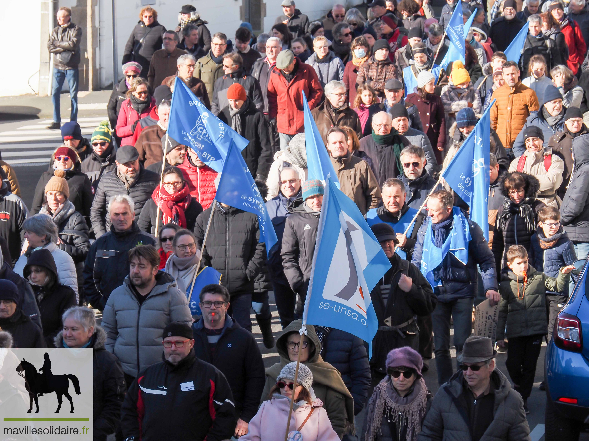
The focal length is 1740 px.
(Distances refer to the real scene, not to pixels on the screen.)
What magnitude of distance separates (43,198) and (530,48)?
16.3 metres

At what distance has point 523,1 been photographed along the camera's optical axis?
4500 centimetres

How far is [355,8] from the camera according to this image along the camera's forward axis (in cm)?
3878

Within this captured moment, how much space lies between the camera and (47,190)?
17922mm

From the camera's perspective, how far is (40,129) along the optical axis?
128 feet

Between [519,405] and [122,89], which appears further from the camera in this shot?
[122,89]

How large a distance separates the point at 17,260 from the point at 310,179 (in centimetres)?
307

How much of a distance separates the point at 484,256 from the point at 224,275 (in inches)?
113

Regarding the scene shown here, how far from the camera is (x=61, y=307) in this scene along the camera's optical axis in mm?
14016

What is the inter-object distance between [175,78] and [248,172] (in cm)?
684

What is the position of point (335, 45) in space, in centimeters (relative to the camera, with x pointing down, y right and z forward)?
(-334, 77, 3303)

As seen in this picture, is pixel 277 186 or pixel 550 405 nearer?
pixel 550 405

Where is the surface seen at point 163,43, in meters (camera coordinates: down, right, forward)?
(-3.13, -2.31, 30.61)

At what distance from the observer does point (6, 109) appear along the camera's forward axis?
43906 millimetres

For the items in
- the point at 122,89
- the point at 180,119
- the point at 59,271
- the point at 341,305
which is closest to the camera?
the point at 341,305

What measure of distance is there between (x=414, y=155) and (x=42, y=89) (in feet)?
92.7

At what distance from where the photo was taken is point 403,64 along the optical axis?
101ft

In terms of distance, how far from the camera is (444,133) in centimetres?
2572

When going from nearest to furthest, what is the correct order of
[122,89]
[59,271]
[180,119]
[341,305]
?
1. [341,305]
2. [59,271]
3. [180,119]
4. [122,89]

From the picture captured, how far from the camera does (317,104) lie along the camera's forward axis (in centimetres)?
2597

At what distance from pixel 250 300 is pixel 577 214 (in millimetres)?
4147

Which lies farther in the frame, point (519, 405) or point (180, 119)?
point (180, 119)

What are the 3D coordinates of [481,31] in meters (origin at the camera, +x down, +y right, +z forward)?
(-3.72, 3.68, 34.19)
